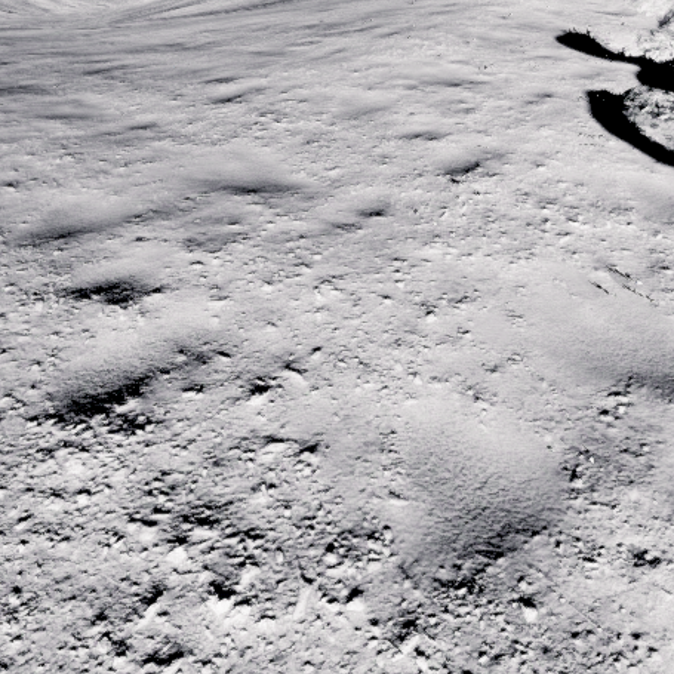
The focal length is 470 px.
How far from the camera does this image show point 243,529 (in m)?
2.33

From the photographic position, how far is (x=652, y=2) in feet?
31.5

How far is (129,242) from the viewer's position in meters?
4.18

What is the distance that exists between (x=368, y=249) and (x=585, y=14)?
10182mm

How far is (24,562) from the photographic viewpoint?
7.44ft

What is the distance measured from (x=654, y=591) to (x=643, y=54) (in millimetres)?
8449

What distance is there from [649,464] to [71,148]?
6.75 m

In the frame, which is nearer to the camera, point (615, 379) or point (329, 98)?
point (615, 379)

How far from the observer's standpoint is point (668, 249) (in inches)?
157

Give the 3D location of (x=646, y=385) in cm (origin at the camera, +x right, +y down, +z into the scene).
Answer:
(198, 31, 288)

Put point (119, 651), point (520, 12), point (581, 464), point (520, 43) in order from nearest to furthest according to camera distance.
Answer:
1. point (119, 651)
2. point (581, 464)
3. point (520, 43)
4. point (520, 12)

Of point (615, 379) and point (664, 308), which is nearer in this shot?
point (615, 379)

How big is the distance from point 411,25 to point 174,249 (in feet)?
27.8

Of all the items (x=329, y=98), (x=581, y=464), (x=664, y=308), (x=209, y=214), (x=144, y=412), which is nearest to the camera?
(x=581, y=464)

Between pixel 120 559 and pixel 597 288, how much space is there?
11.7 feet

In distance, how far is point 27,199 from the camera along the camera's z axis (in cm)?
491

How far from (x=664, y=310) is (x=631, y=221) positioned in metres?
1.34

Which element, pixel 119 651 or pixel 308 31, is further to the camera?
pixel 308 31

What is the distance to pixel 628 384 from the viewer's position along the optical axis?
9.47 ft

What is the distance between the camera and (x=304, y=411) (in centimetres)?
279

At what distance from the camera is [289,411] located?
280 cm

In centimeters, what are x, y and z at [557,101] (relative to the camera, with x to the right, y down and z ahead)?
(319, -341, 630)

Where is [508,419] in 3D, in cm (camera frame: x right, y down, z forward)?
(101, 47, 272)
